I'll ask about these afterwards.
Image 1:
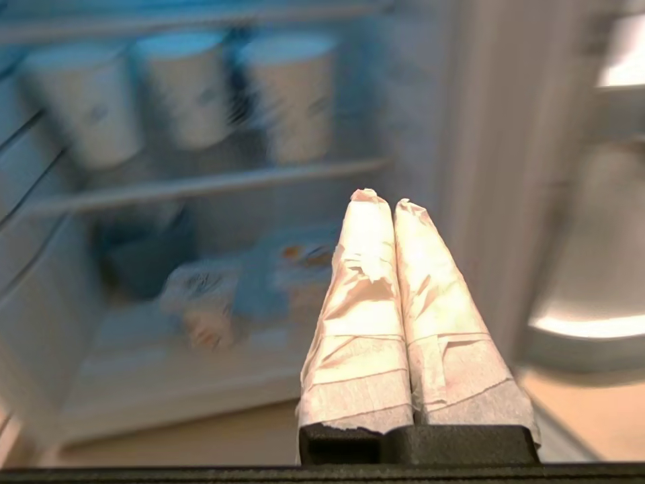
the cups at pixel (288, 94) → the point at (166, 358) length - 26.2 cm
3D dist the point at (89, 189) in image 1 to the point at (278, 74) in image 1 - 18.8 cm
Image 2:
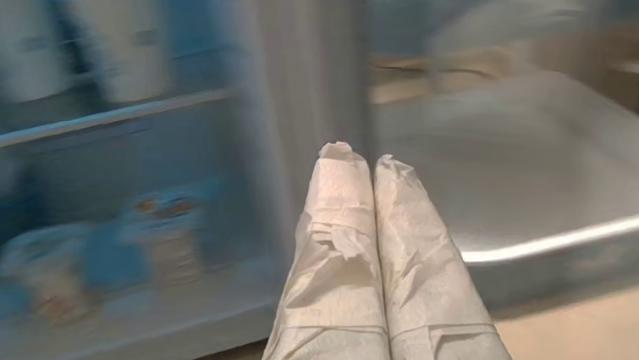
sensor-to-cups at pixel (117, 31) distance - 41.9 cm
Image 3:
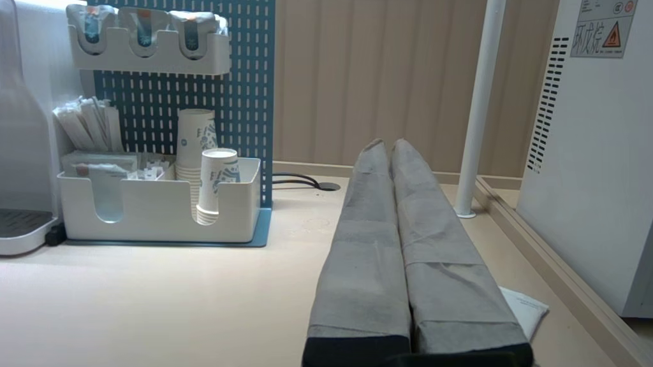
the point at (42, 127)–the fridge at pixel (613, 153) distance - 79.1 cm
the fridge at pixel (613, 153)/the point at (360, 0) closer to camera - the fridge at pixel (613, 153)
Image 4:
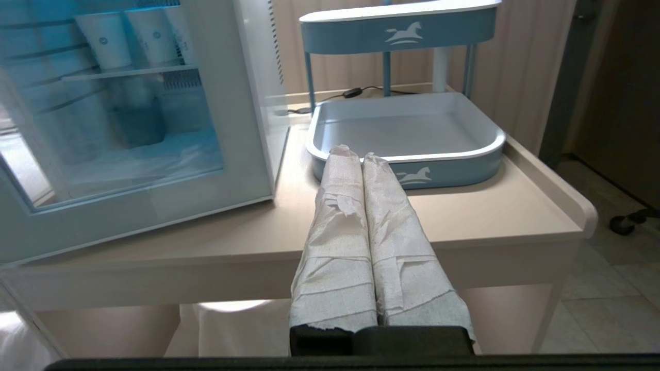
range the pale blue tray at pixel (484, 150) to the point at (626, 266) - 141.4 cm
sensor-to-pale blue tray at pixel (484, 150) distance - 52.7 cm
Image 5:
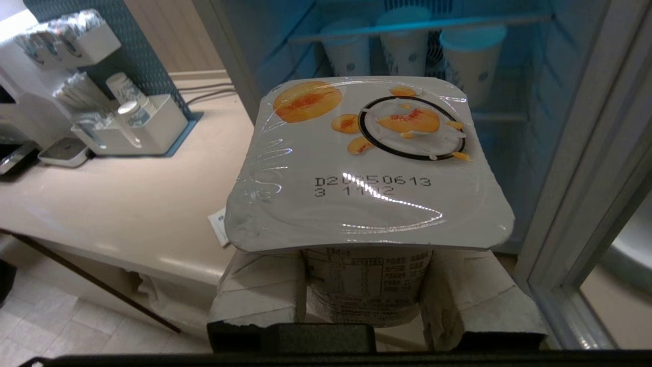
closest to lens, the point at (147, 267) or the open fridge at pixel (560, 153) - the open fridge at pixel (560, 153)
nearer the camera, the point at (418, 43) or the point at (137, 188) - the point at (418, 43)
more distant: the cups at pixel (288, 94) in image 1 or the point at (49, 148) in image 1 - the point at (49, 148) in image 1
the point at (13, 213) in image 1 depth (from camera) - 36.0 cm
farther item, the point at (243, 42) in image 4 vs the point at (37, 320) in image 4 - the point at (37, 320) in image 4
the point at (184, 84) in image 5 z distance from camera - 115.8 cm
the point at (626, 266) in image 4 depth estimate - 142.2 cm
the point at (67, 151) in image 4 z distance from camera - 56.2 cm
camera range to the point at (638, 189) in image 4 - 174.9 cm
